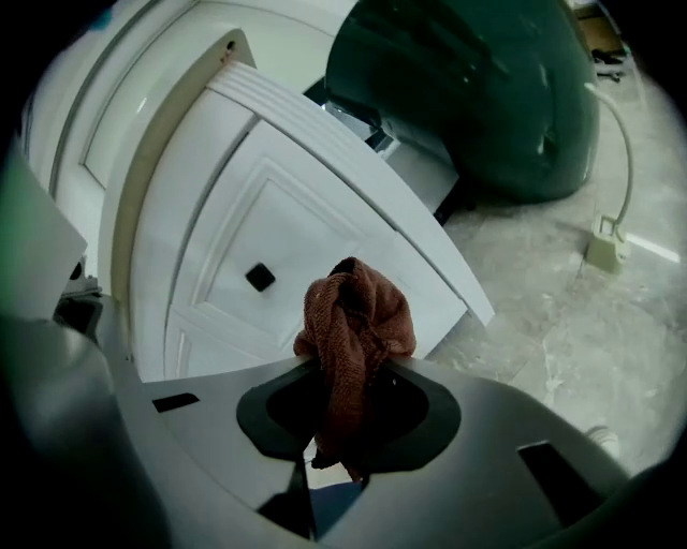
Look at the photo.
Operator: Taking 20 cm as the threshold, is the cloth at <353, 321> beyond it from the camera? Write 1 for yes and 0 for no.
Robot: 0
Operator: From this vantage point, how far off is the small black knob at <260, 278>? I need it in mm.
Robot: about 185 mm
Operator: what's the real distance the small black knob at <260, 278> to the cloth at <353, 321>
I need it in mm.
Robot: about 145 mm
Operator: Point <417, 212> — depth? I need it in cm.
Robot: about 21.3 cm
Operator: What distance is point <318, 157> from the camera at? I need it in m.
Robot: about 0.162 m
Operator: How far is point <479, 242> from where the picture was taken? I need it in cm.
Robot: about 52.2 cm
